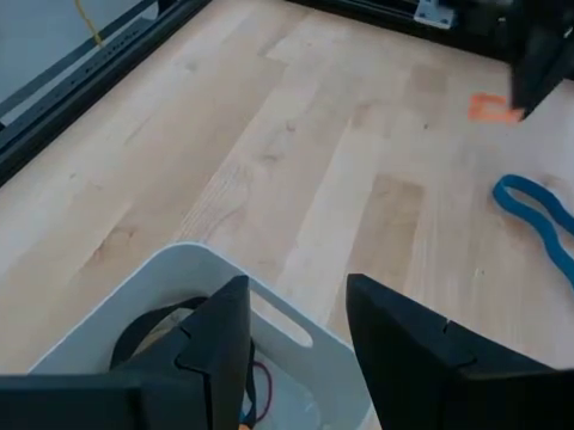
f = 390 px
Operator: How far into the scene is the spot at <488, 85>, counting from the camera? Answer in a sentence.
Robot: It's roughly 19.8 inches from the lens.
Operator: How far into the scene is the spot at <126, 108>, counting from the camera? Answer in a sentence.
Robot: It's roughly 15.6 inches from the lens.
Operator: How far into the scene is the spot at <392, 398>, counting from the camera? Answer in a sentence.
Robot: It's roughly 3.1 inches from the lens.
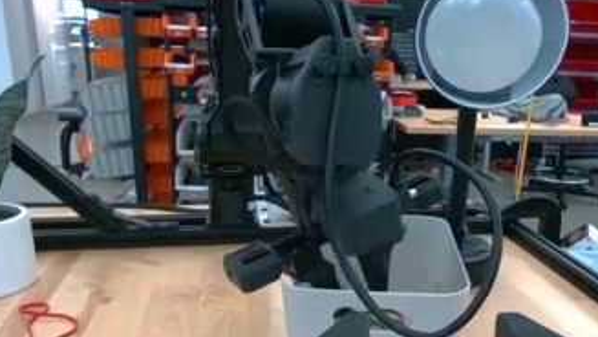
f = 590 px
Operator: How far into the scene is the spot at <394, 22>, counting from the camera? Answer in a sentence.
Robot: It's roughly 93.9 inches from the lens.
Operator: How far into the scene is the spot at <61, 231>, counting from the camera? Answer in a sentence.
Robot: It's roughly 29.0 inches from the lens.
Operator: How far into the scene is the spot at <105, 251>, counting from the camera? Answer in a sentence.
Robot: It's roughly 28.5 inches from the lens.
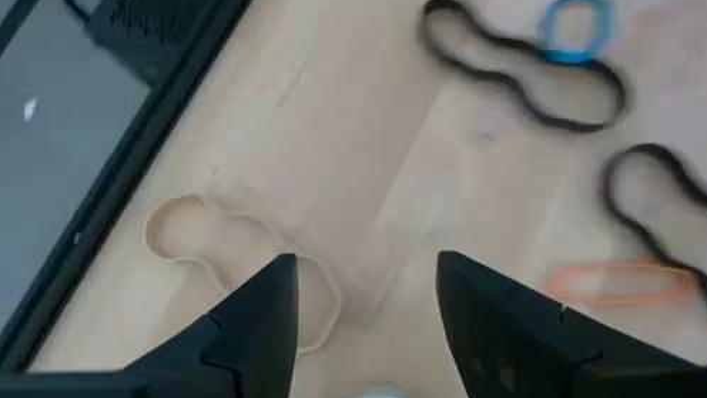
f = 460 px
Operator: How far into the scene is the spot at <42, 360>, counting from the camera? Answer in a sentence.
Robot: It's roughly 11.4 inches from the lens.
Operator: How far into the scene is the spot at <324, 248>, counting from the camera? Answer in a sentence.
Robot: It's roughly 11.6 inches from the lens.
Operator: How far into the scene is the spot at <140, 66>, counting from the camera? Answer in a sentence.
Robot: It's roughly 12.4 inches from the lens.
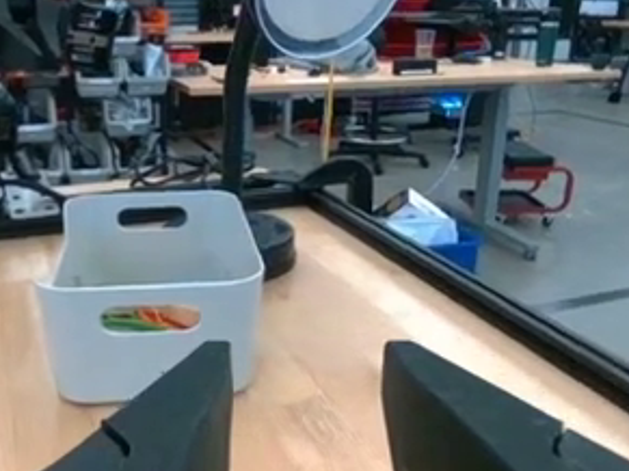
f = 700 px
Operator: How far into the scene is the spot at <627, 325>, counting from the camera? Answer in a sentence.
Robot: It's roughly 97.7 inches from the lens.
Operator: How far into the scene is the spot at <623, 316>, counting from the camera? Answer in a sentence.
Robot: It's roughly 100.5 inches from the lens.
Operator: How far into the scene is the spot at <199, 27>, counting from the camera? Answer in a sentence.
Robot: It's roughly 188.6 inches from the lens.
